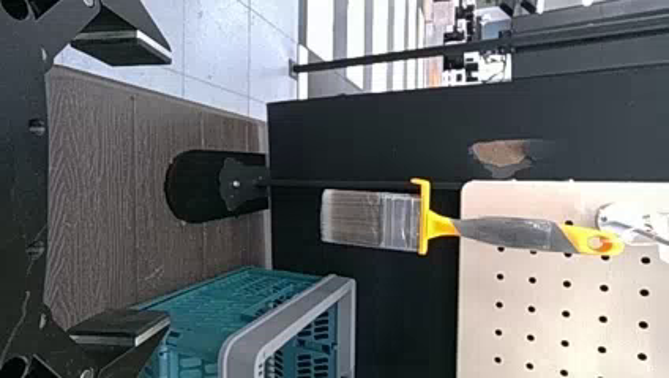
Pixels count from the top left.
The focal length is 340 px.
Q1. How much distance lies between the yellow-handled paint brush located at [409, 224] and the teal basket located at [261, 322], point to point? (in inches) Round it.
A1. 6 in

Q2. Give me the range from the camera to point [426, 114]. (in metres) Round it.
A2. 0.41 m

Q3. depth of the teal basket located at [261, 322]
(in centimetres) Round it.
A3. 27 cm

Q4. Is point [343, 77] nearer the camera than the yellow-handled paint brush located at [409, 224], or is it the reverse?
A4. the yellow-handled paint brush located at [409, 224]

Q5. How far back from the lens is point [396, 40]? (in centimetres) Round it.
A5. 436 cm

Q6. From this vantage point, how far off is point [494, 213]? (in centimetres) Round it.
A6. 35 cm

